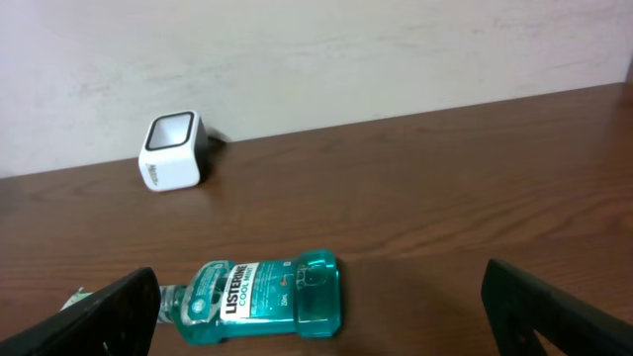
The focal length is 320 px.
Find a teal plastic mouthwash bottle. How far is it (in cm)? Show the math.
Position in the image: (273, 297)
Edges: (247, 263), (251, 335)
Size in the image = √((251 - 247)² + (335 - 263)²) = 72 px
True size ≈ 5.9 cm
Depth = focal length × true size / size in the image = 320 × 5.9 / 72 = 26.2 cm
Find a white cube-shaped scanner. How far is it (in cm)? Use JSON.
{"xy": [174, 151], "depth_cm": 47.0}
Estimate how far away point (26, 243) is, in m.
0.439
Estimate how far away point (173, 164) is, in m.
0.470
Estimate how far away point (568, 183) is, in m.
0.362
